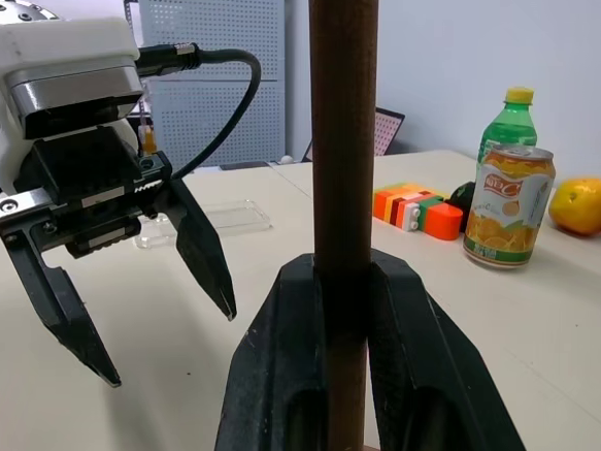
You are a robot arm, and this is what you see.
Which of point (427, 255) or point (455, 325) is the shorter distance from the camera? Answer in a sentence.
Out of point (427, 255) and point (455, 325), closest to the camera is point (455, 325).
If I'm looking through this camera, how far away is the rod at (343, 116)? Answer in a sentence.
The picture puts the rod at (343, 116) at a depth of 2.9 in.
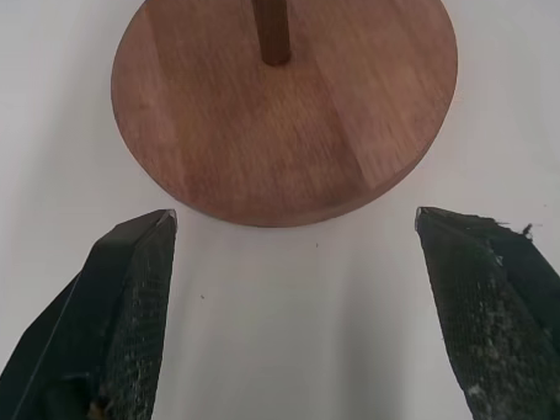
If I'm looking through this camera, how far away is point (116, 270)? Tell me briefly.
The picture puts point (116, 270) at a depth of 2.9 in.
